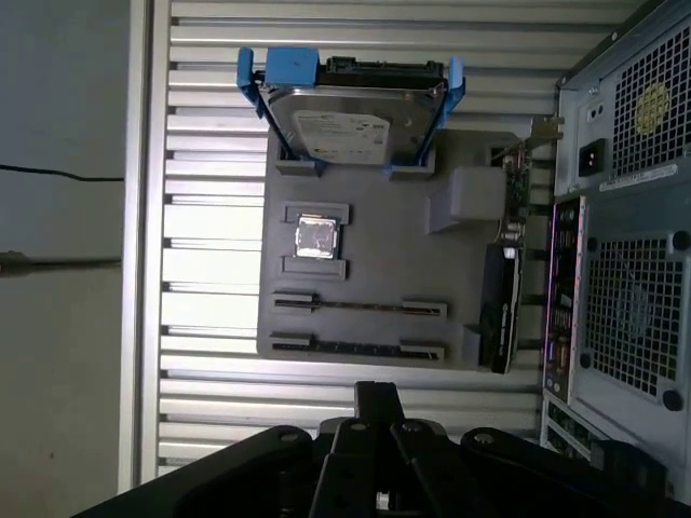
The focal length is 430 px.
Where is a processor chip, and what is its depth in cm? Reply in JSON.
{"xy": [315, 232], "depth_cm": 35.6}
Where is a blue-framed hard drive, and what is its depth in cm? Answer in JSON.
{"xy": [349, 112], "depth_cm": 24.5}
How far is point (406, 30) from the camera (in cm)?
37.2
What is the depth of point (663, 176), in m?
0.230
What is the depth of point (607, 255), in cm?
28.2
